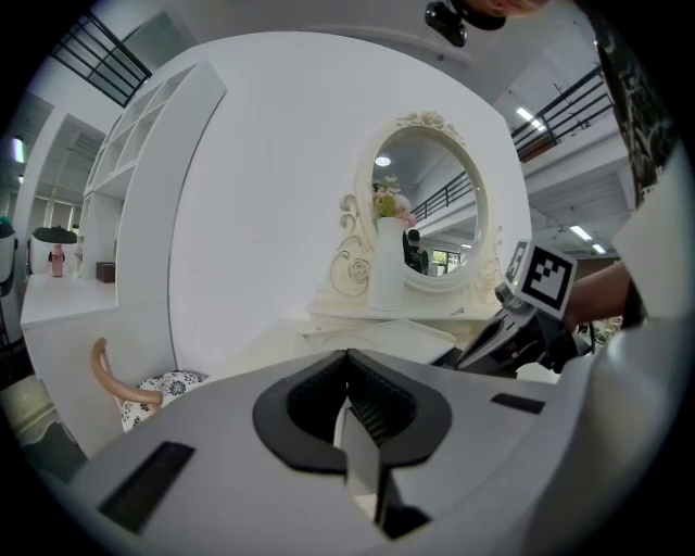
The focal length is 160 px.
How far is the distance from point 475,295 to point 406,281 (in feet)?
0.949

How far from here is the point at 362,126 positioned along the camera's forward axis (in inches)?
18.23

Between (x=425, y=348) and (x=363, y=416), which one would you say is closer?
(x=363, y=416)

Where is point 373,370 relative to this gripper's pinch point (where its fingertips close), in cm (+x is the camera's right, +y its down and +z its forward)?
(0.6, -0.3, -3.2)

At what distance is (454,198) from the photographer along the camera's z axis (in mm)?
520

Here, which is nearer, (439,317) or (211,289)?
(439,317)

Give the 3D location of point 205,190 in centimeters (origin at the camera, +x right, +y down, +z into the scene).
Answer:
(-56.7, -34.3, 49.5)

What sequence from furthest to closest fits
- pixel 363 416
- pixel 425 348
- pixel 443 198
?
1. pixel 443 198
2. pixel 425 348
3. pixel 363 416

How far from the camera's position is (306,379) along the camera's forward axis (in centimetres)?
7.0

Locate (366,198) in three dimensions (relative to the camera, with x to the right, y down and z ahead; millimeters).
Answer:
(59, -232, 461)

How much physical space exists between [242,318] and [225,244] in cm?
27.1

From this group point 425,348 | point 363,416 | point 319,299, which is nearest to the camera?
point 363,416

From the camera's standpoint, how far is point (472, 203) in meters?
0.517

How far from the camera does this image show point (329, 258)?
0.484 metres

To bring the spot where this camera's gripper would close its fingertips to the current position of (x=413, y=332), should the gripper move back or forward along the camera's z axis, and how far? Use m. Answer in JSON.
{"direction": "forward", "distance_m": 0.190}

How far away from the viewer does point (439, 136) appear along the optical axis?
477mm

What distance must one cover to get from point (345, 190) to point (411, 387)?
0.518 meters

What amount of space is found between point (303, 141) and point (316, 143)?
5.1cm

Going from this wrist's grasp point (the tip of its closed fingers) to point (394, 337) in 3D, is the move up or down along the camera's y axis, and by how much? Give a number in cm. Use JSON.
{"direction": "down", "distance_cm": 5.8}

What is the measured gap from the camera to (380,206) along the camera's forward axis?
0.395m

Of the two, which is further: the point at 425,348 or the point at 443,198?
the point at 443,198

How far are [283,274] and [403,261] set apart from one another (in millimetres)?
357

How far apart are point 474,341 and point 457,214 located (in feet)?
1.698

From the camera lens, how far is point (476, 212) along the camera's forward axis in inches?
20.40

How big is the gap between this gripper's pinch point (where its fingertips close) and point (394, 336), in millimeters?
197

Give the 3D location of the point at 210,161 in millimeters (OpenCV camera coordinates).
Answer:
(-577, -485, 487)

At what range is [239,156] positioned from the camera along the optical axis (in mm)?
483
